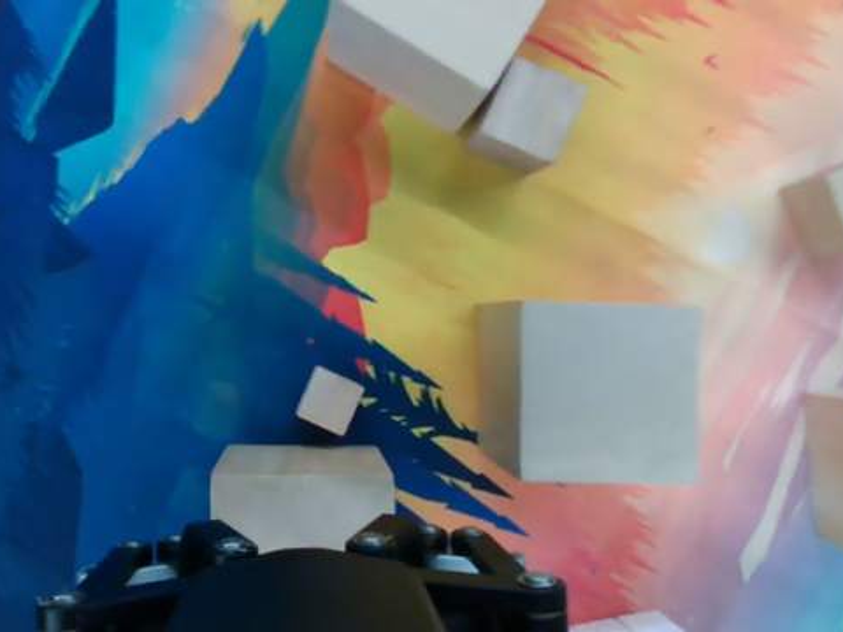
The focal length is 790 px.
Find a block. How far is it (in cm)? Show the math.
Position in the image: (587, 362)
Edge pixels: (585, 481), (590, 303)
Span in pixels = sqrt((590 - 585)**2 + (481 - 303)**2) = 178 px
Real span ~ 5.8 cm
Distance = focal length * real span / span in pixels = 790 * 5.8 / 178 = 25.7 cm
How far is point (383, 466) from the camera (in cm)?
26.0
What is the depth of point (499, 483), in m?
0.32
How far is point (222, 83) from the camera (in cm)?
31.7
